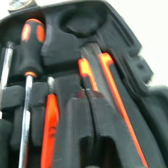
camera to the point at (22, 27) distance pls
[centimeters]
The photo places the point at (22, 27) at a depth of 18 cm.
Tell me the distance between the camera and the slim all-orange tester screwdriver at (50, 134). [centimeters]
The scene depth at the slim all-orange tester screwdriver at (50, 134) is 9 cm.
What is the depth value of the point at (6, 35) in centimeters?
Looking through the camera, the point at (6, 35) is about 17 cm away.
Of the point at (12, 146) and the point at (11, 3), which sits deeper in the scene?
Of the point at (12, 146) and the point at (11, 3), the camera is farther from the point at (11, 3).
